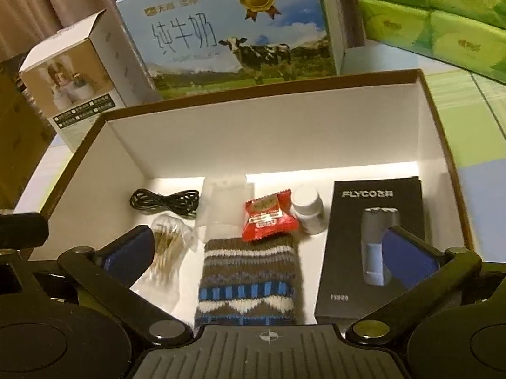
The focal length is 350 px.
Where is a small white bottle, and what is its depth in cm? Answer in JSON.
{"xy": [309, 208], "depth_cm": 29.7}
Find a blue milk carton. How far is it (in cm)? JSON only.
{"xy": [232, 19], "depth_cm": 40.5}
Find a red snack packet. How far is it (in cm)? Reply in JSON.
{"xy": [267, 219], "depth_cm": 31.2}
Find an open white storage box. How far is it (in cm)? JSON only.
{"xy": [270, 126], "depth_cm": 34.4}
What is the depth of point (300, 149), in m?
0.36
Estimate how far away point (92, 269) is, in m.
0.08
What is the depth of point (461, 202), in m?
0.18
